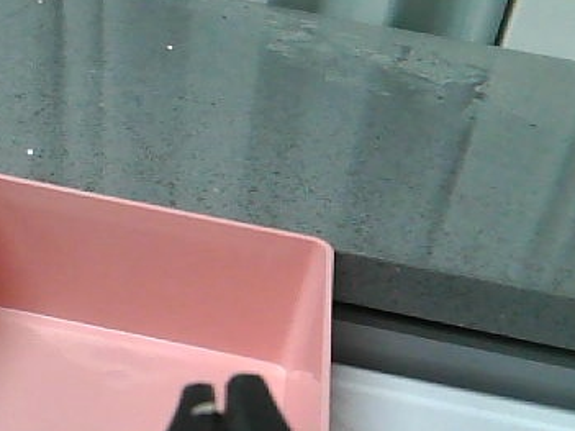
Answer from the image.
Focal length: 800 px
> the depth at point (20,163)? No need to be exact. Tell me briefly.
552 mm, roughly.
> How far is point (287,194) from where the picture was taken? No need to be exact. Tell me briefly.
Around 598 mm.
> How far from the camera would you say point (561,259) is? No need to be exact. Tell me briefly.
I'd say 596 mm.
> What distance is point (467,413) from the camera at? No need to be exact. Tell me briefly.
569 mm from the camera.
> What's the distance to point (508,418) from the camera position? No need to be exact. Tell me briefly.
It's roughly 574 mm from the lens.
> How do point (403,156) and point (149,204) compare, which is closer to the camera? Tell me briefly.
Point (149,204) is the nearer one.
> Kindly provide the distance between point (20,163) and point (467,413). No need to be exact. Tell me briefly.
Around 355 mm.
